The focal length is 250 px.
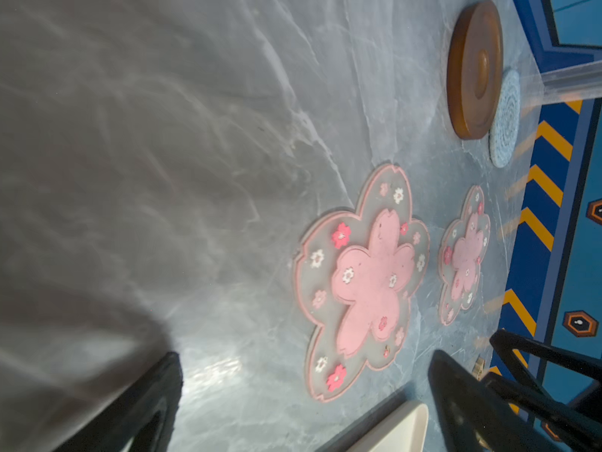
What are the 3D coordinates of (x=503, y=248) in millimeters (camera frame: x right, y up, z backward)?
(351, -35, -431)

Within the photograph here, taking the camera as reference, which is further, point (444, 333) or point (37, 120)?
point (444, 333)

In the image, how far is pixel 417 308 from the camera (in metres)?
0.241

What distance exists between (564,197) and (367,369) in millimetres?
560

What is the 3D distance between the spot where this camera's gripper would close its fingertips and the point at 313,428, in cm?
10.5

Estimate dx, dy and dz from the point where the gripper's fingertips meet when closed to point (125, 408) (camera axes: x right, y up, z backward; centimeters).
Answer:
(-4.8, 0.3, 2.5)

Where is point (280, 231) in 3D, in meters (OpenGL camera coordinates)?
(-0.010, -0.002, -0.126)

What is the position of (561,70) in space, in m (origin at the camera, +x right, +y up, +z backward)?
(0.488, 0.272, -0.458)

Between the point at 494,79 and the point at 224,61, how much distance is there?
0.942ft

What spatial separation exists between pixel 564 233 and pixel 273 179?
636 millimetres

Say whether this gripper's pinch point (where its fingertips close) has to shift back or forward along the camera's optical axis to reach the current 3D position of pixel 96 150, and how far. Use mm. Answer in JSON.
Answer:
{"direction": "back", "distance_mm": 17}

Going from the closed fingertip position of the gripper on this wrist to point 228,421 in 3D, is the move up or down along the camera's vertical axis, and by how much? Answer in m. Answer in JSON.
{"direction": "down", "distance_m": 0.039}

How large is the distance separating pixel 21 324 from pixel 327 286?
12.4 cm

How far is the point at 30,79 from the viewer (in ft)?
0.221

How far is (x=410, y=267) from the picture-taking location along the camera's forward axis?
8.58 inches

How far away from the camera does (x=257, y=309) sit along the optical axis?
125 mm

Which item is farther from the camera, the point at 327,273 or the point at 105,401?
the point at 327,273

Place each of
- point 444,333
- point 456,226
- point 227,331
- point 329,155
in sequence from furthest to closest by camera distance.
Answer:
point 444,333
point 456,226
point 329,155
point 227,331

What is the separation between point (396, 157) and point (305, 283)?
0.351 ft

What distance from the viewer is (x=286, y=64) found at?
11.3 centimetres

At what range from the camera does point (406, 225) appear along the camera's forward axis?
0.661 ft

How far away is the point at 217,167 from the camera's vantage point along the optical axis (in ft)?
0.332

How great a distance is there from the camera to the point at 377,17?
0.144m

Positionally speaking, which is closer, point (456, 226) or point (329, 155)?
point (329, 155)

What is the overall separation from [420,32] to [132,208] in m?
0.206

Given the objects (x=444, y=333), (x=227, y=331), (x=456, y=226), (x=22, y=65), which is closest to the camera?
(x=22, y=65)

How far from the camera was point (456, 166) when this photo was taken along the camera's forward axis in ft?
0.818
